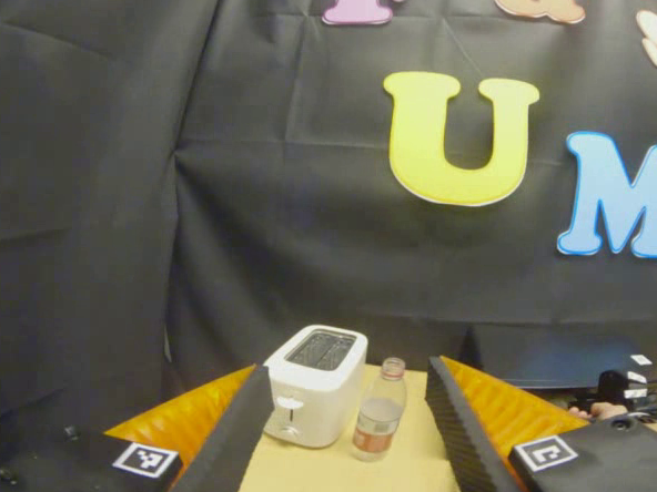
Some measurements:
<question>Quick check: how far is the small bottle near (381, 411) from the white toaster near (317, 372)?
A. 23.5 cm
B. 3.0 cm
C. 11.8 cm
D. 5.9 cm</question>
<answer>C</answer>
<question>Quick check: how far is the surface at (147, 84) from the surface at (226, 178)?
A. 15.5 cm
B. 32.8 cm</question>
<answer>B</answer>
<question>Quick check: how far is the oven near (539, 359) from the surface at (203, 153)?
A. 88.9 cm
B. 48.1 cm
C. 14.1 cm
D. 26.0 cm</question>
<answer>A</answer>
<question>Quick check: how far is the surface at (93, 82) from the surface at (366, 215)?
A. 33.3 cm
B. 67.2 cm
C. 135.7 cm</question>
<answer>B</answer>
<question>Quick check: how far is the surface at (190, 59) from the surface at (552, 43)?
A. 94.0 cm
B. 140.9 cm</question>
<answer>A</answer>
